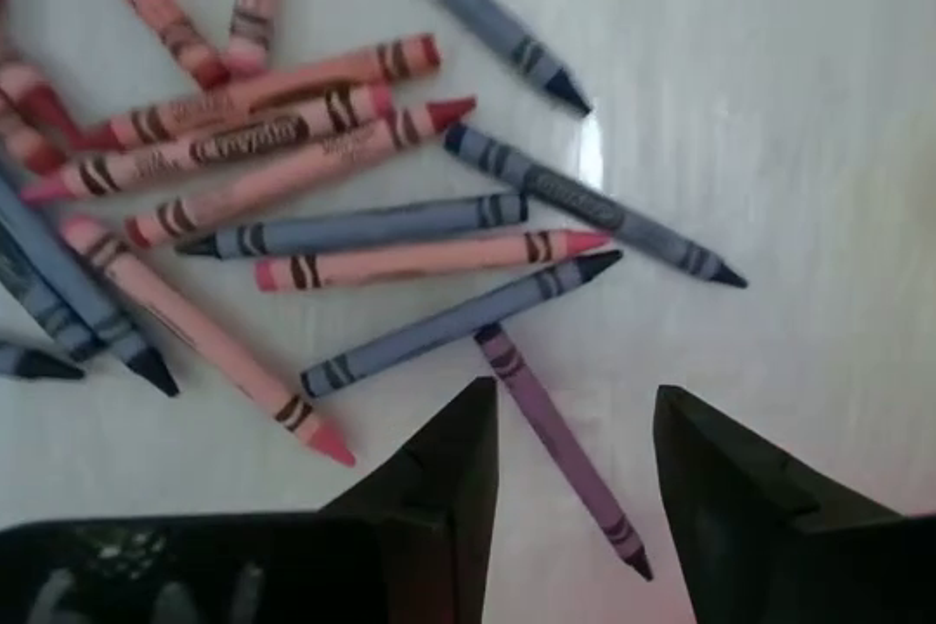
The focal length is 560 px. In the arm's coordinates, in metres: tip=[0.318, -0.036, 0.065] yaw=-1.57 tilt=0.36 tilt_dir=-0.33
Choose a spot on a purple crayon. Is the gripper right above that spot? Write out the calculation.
Purple crayon: at (560, 449)
Going straight down, the gripper lands at: (550, 386)
Gap right in the image ≈ 0.003 m
Gap up in the image ≈ -0.016 m
Image right, in the arm's axes = (cos(yaw), sin(yaw)) = (cos(-1.57), sin(-1.57)) = (0.001, -1.000)
Image up, in the arm's axes = (-sin(yaw), cos(yaw)) = (1.000, 0.001)
Move = gap right * image right + gap up * image up = 0.003 * (0.001, -1.000) + (-0.016) * (1.000, 0.001) = (-0.016, -0.003) m
New position = tip + move = (0.318, -0.036) + (-0.016, -0.003) = (0.302, -0.039) m
Length of the move = sqrt((-0.016)^2 + (-0.003)^2) = 0.016 m
Lined up (within 0.02 m)? 0.016 < 0.02, so yes
